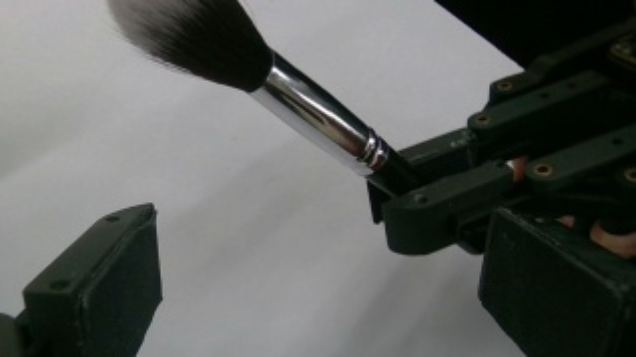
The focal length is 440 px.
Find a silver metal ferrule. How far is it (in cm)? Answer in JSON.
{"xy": [289, 93], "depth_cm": 10.7}
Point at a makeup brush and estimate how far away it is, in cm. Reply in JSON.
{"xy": [187, 23], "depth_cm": 8.6}
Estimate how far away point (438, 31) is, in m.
0.410
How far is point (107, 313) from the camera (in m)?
0.075
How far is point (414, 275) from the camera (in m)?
0.255
